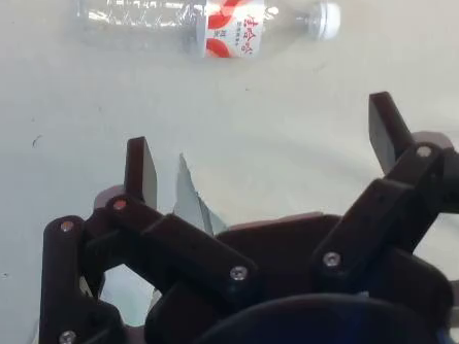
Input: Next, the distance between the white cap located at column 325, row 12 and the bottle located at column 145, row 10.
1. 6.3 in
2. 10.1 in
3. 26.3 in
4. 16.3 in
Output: 1
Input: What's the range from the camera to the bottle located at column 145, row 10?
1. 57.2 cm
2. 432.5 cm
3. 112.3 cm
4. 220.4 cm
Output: 1
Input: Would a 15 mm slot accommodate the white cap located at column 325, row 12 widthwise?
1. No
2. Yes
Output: 1
